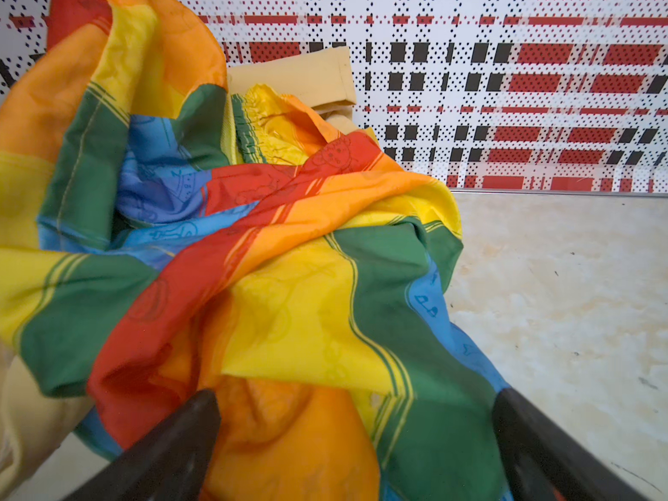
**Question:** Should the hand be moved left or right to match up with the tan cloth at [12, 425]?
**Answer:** Confirmed: left.

